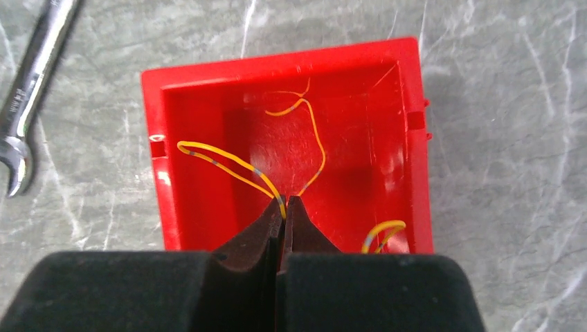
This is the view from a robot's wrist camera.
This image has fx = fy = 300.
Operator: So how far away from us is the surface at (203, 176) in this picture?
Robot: 16.2 cm
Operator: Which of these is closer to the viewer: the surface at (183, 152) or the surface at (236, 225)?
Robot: The surface at (183, 152)
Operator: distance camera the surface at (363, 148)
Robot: 20.2 cm
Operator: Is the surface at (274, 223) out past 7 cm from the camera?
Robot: Yep
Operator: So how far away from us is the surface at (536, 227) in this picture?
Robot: 20.1 cm
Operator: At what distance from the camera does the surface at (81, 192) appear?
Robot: 21.9 cm
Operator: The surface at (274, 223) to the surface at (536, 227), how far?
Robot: 19.6 cm
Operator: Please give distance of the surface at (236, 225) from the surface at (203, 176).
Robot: 5.5 cm
